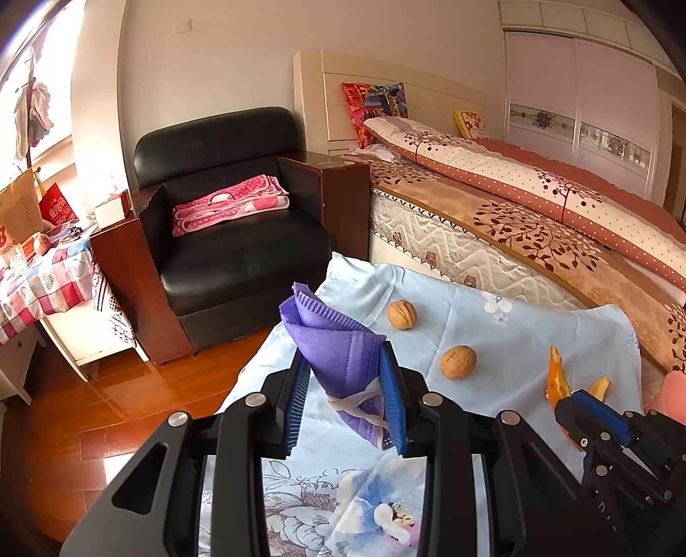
Determine the distance from point (268, 86) to point (509, 154). Measure in centimetres.
Answer: 139.1 centimetres
Distance of point (268, 86) from the lens? Measure in centimetres.
Answer: 103.9 centimetres
depth of point (241, 169)
Measure in centimetres.
Answer: 101.9 centimetres
How far back from the lens is point (408, 441)? Measure in centimetres.
Answer: 6.5 centimetres
In terms of depth, which comes first from the camera: point (509, 154) or point (533, 367)?
Answer: Point (533, 367)
Between point (499, 391) and point (290, 253), which is further from where the shot was taken?
Answer: Point (290, 253)
